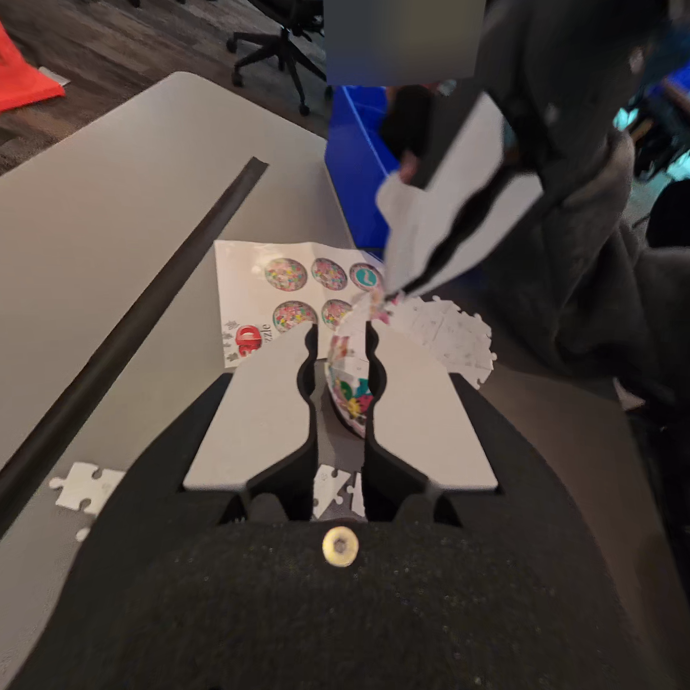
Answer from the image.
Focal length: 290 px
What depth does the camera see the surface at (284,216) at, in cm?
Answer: 36.0 cm
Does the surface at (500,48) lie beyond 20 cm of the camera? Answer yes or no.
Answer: no
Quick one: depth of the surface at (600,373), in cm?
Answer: 40.2 cm
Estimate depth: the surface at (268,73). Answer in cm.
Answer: 185.7 cm
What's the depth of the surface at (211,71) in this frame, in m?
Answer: 1.683 m
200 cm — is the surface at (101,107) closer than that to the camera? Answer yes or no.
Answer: yes
